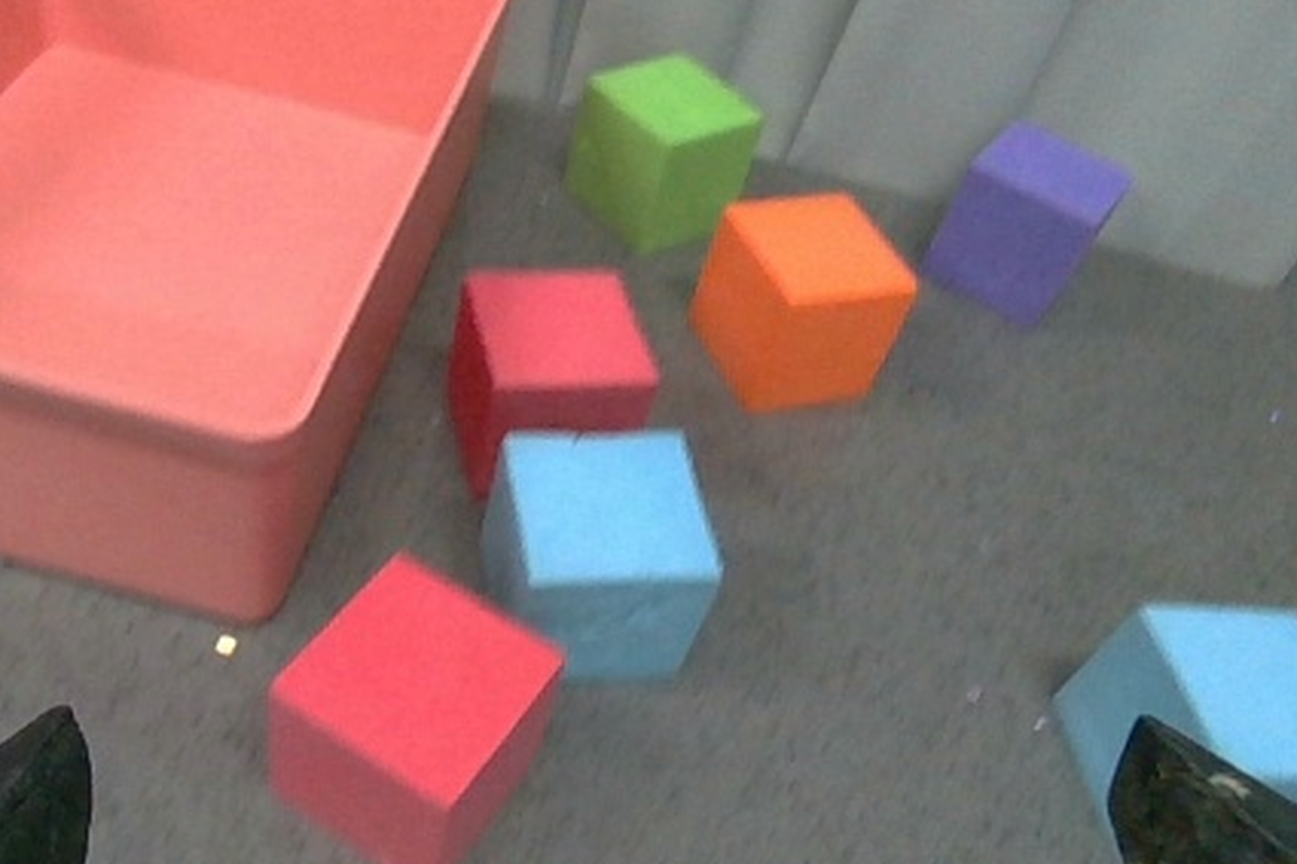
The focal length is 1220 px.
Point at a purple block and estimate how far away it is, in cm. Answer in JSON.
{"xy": [1039, 196], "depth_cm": 53.7}
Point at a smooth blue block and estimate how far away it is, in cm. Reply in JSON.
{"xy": [596, 541], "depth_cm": 37.0}
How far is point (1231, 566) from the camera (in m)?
0.487
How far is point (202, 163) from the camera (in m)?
0.563
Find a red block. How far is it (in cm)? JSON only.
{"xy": [407, 715], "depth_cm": 31.8}
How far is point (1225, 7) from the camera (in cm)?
54.0
